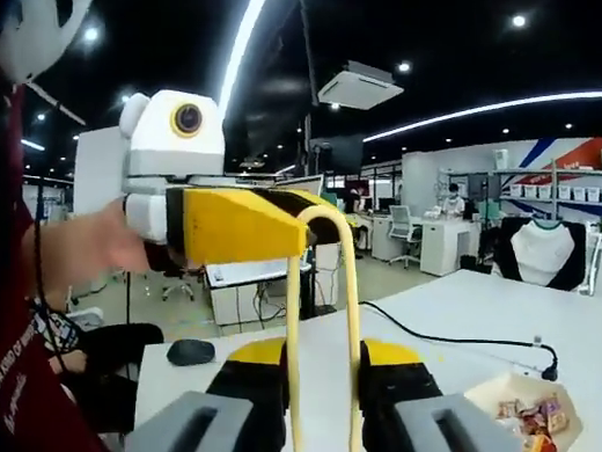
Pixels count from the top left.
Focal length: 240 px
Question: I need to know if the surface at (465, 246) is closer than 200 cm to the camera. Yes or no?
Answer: No.

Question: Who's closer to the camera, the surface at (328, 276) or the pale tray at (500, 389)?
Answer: The pale tray at (500, 389).

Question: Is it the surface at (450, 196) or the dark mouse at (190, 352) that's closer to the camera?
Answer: The dark mouse at (190, 352).

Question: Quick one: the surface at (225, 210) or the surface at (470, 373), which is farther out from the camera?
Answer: The surface at (470, 373).

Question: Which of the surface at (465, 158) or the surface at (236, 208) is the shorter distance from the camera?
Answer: The surface at (236, 208).

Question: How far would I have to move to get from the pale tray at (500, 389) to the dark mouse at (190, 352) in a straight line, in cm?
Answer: 53.6 cm.

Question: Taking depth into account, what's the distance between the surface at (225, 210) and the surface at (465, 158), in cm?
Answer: 588.1 cm.

